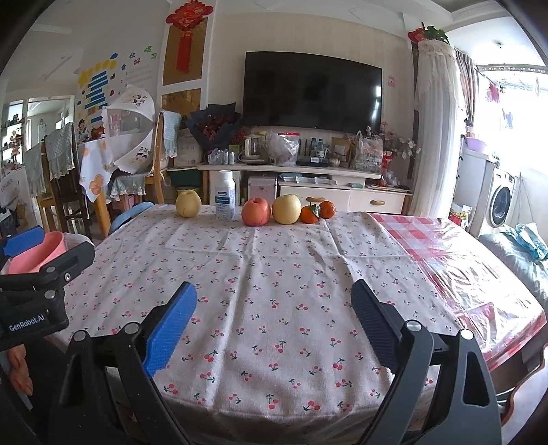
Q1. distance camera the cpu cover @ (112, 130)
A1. Can't see any cpu cover

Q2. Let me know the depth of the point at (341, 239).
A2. 49.5 cm

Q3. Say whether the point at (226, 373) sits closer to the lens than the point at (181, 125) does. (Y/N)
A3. Y

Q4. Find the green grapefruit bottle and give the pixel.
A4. Green grapefruit bottle not found

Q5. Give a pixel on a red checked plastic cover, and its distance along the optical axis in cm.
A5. (445, 246), 46.7 cm

